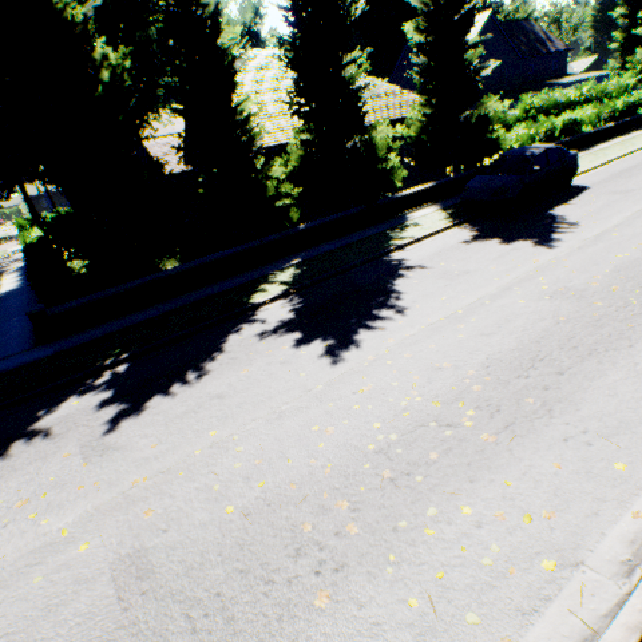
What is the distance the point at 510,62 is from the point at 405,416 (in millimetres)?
55160

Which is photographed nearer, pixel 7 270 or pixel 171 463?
pixel 171 463

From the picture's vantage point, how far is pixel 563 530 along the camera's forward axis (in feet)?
11.6

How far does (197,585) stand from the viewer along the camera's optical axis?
3.82m

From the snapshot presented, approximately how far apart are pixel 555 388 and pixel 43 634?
595cm

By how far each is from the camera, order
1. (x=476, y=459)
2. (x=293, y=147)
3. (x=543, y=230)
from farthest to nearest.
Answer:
(x=293, y=147)
(x=543, y=230)
(x=476, y=459)

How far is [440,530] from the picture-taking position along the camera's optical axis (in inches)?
150

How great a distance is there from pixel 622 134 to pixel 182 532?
31.0 m

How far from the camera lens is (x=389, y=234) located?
14.3 m

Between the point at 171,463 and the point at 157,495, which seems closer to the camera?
the point at 157,495

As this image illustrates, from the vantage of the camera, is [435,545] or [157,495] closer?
[435,545]

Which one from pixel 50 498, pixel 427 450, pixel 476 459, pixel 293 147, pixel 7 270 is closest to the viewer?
pixel 476 459

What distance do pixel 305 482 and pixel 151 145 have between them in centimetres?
2686

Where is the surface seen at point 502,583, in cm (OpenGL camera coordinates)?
(143, -208, -325)

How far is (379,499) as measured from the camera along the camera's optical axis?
4.28 meters

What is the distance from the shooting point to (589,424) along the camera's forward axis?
461 cm

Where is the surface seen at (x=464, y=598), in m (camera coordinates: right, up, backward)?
(1.12, -2.17, -3.21)

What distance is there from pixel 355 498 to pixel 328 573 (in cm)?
85

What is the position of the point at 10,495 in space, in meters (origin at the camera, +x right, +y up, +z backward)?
(-4.10, -2.32, -5.66)

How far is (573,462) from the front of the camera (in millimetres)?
4190

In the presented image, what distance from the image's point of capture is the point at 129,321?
11.4 m

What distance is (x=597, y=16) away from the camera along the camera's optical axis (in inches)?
3207

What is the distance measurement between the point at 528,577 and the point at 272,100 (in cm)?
2035
